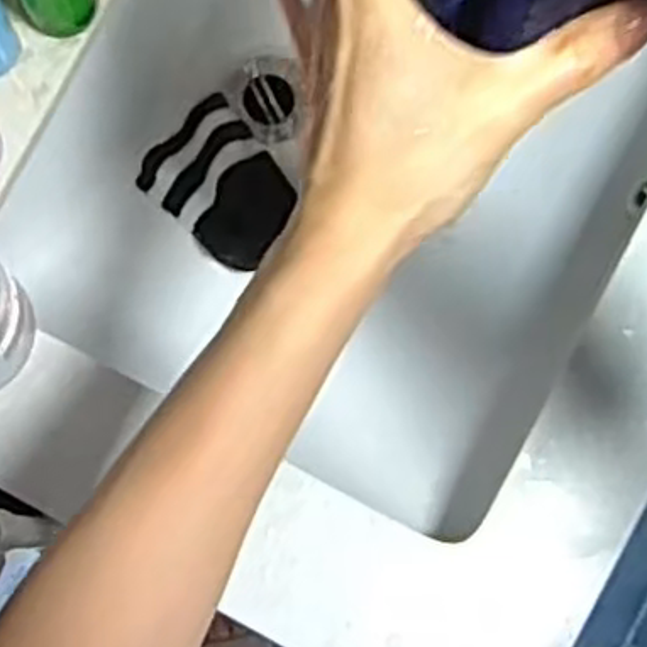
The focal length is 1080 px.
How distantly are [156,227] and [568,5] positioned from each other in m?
0.39

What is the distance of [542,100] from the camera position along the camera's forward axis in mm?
370

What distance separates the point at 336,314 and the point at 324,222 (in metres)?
0.03

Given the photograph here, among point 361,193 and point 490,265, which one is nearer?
point 361,193

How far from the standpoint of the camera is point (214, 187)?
27.40 inches

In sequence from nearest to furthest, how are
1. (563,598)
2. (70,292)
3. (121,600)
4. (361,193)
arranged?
(121,600)
(361,193)
(563,598)
(70,292)

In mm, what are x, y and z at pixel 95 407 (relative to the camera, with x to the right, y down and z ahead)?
(-116, 43, 543)

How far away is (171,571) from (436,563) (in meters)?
0.23

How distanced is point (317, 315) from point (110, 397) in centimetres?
21.5

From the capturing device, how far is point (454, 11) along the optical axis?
1.194 ft

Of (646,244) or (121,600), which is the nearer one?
(121,600)

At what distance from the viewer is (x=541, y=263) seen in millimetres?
650

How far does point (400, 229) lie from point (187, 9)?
0.40m

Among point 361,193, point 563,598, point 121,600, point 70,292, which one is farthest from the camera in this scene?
point 70,292

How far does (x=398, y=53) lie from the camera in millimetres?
371

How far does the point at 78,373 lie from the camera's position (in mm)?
544

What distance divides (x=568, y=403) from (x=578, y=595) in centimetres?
9.4

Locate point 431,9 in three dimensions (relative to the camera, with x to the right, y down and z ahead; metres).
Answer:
(0.033, -0.101, 0.369)

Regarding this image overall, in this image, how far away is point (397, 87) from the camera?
371mm

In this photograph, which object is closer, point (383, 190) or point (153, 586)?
point (153, 586)

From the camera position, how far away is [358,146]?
14.67 inches

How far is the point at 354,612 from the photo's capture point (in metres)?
0.53

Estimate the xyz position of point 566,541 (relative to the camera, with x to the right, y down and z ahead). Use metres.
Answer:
(0.118, 0.108, 0.547)
